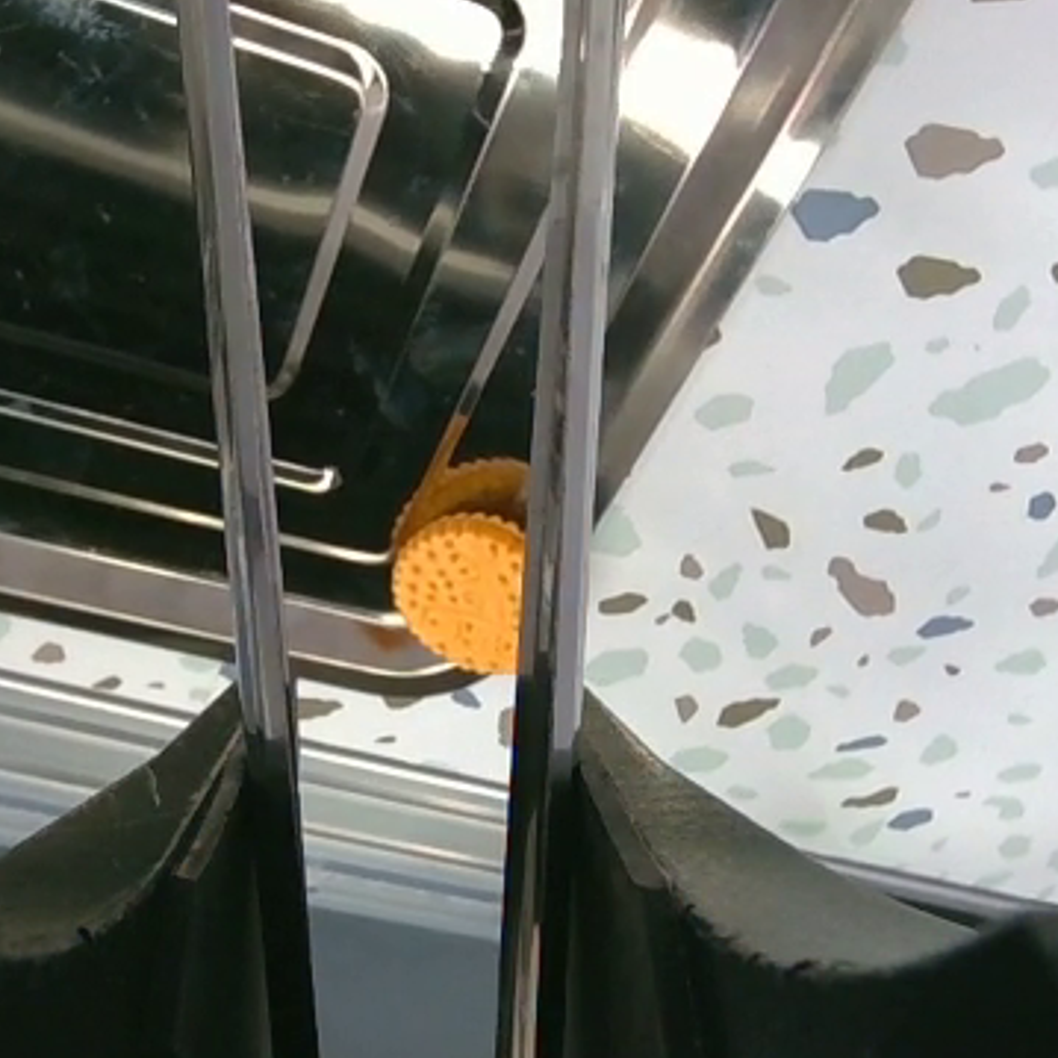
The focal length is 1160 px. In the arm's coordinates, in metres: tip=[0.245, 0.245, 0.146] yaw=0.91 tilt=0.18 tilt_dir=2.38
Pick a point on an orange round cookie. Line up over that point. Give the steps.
Orange round cookie: pixel (464, 561)
Going straight down, the gripper lands at: (407, 230)
Error right in the picture ≈ 0.014 m
Error up in the picture ≈ -0.087 m
Picture right, in the arm's axes = (cos(yaw), sin(yaw)) = (cos(0.91), sin(0.91)) = (0.614, 0.790)
Picture up, in the arm's axes = (-sin(yaw), cos(yaw)) = (-0.790, 0.614)
Move = error right × picture right + error up × picture up = 0.014 × (0.614, 0.790) + (-0.087) × (-0.790, 0.614) = (0.077, -0.042) m
New position = tip + move = (0.245, 0.245) + (0.077, -0.042) = (0.322, 0.203) m
Distance to move = √(0.077² + (-0.042)²) = 0.088 m
Lined up to begin with (within 0.02 m)? 0.088 ≥ 0.02, so no
